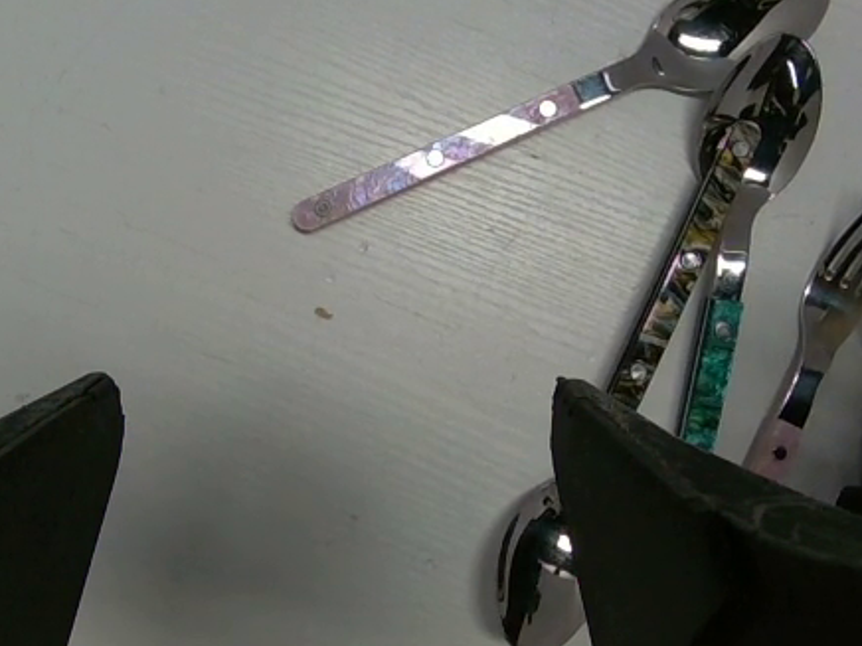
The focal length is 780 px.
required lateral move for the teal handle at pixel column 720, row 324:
right
